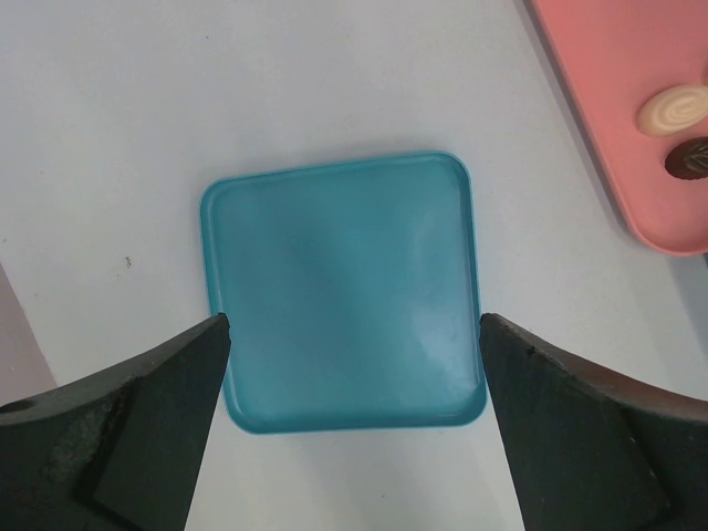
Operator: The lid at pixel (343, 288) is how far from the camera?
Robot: 30.0 cm
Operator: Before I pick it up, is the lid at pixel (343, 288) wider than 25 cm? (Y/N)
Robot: N
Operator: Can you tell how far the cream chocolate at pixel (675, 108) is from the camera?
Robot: 24.8 cm
